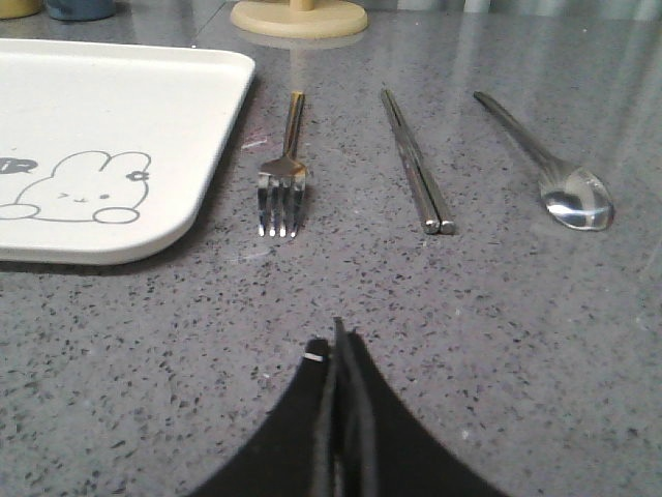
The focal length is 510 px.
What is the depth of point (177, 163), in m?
0.282
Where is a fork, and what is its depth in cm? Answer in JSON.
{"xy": [281, 176], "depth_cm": 24.0}
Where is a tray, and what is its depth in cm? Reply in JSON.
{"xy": [104, 145], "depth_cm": 29.6}
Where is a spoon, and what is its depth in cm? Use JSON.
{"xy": [559, 176], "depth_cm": 28.0}
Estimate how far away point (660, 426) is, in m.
0.160
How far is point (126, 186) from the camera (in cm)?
25.9
